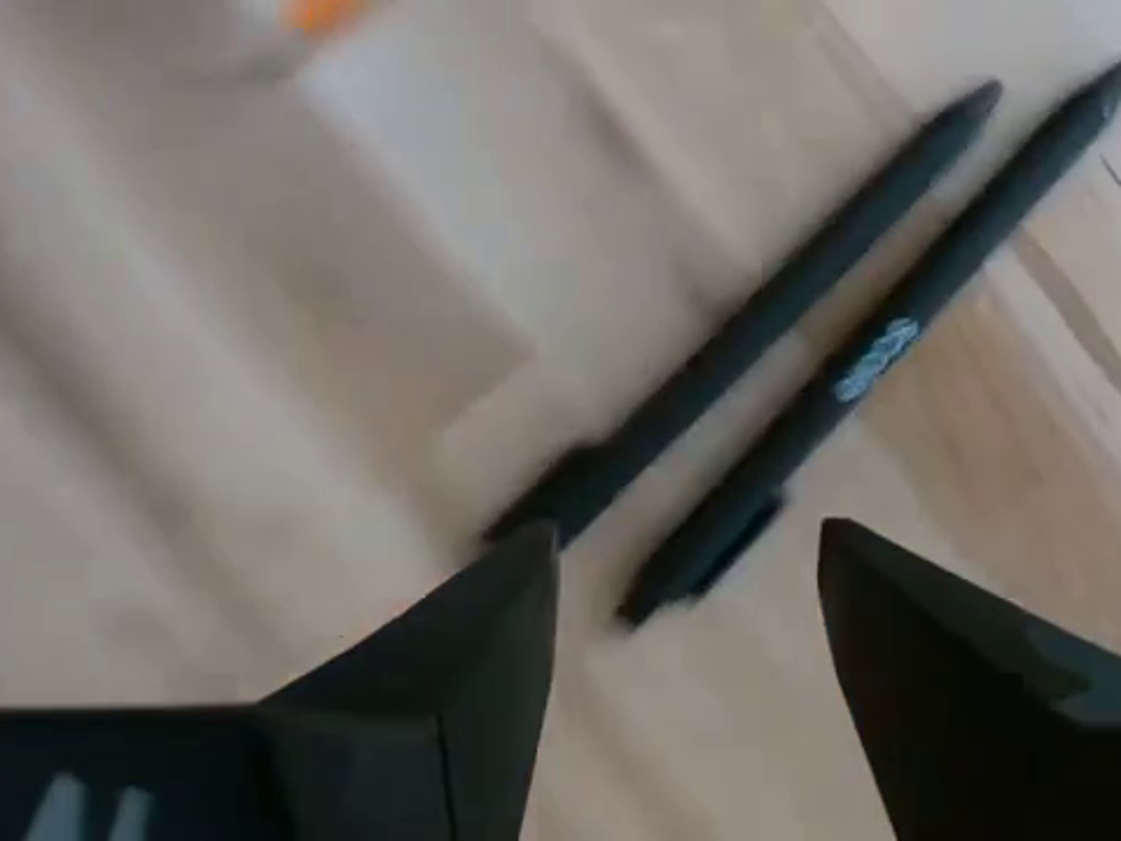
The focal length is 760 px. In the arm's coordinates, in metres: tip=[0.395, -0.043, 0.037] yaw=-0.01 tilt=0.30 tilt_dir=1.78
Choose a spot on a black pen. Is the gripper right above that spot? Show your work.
Black pen: pixel (739, 505)
Spot straight below the gripper: (690, 498)
Gap right in the picture ~ 0.010 m
Gap up in the picture ~ -0.001 m
Picture right, in the arm's axes = (cos(yaw), sin(yaw)) = (cos(-0.01), sin(-0.01)) = (1.000, -0.010)
Picture up, in the arm's axes = (-sin(yaw), cos(yaw)) = (0.010, 1.000)
Move = gap right * picture right + gap up * picture up = 0.010 * (1.000, -0.010) + (-0.001) * (0.010, 1.000) = (0.010, -0.001) m
Target = tip + move = (0.395, -0.043) + (0.010, -0.001) = (0.405, -0.044) m
Length of the move = sqrt(0.010**2 + (-0.001)**2) = 0.010 m
Lined up (within 0.02 m)? 0.010 < 0.02, so yes
